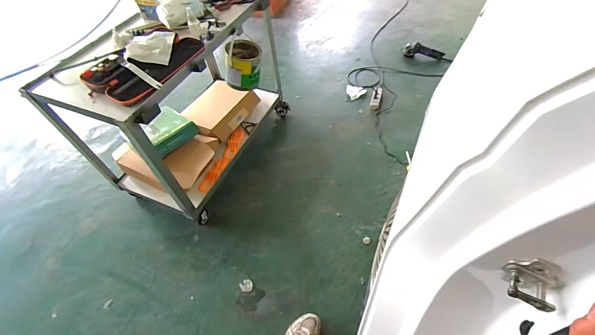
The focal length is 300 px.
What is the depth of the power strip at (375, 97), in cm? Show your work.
Opposite edges: (379, 87), (372, 111)
True span across the view ≈ 15.4 cm
Apparent span = √((379 − 372)² + (111 − 87)²) = 25 px
Distance from the camera = focal length × true span / apparent span = 300 × 15.4 / 25 = 184.8 cm
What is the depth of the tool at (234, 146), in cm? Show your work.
Opposite edges: (242, 128), (226, 159)
True span across the view ≈ 18.9 cm
Apparent span = √((242 − 226)² + (159 − 128)²) = 35 px
Distance from the camera = focal length × true span / apparent span = 300 × 18.9 / 35 = 162.0 cm
